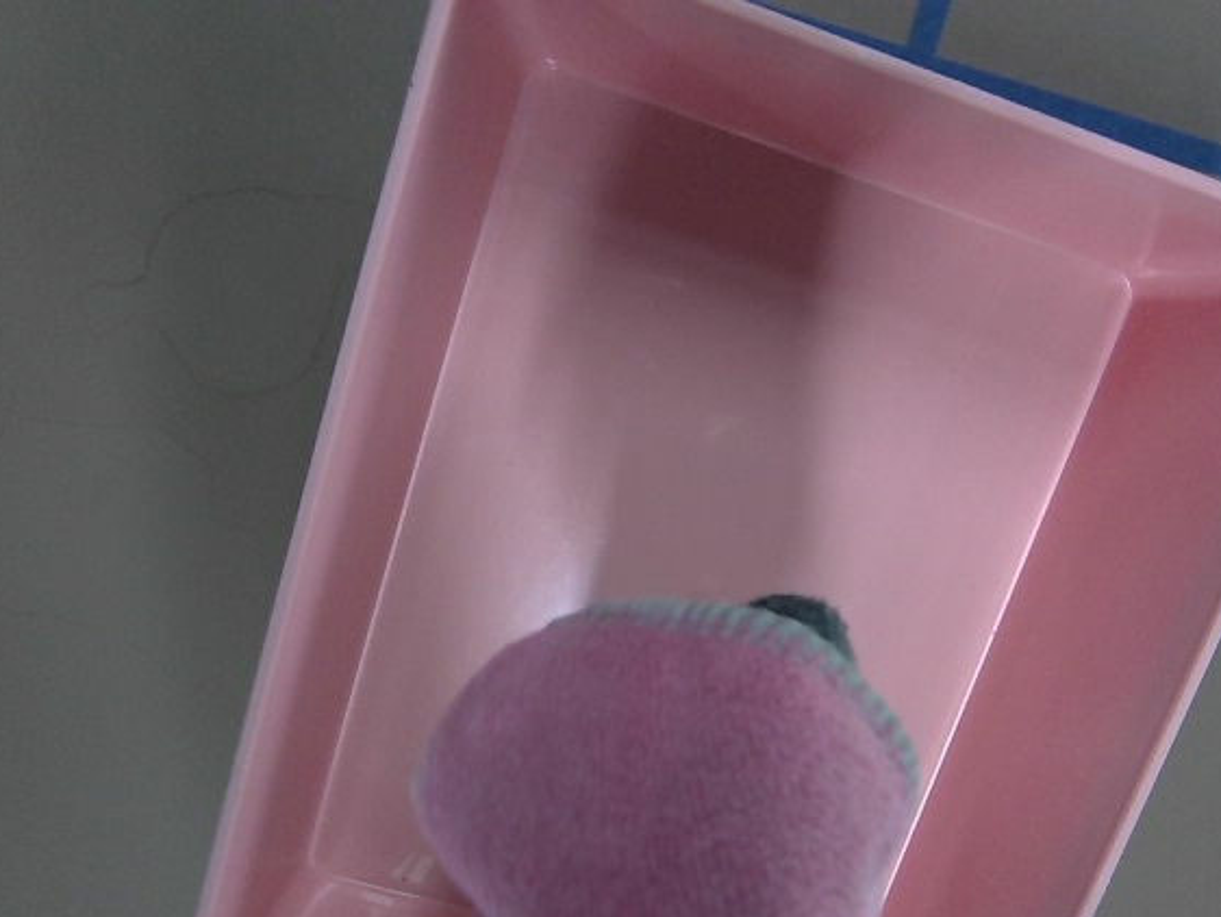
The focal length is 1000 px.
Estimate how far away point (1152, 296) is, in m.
0.34
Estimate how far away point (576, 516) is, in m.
0.35
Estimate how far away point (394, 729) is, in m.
0.37
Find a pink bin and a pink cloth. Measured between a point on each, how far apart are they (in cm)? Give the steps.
Pink bin: at (1202, 546), depth ≈ 28.9 cm
Pink cloth: at (670, 835), depth ≈ 16.9 cm
Gap in the image plane ≈ 15.8 cm
Depth gap = 28.9 - 16.9 = 12.0 cm
Total distance = sqrt(gap in the image plane^2 + depth gap^2) = sqrt(15.8^2 + 12.0^2) = 19.8 cm
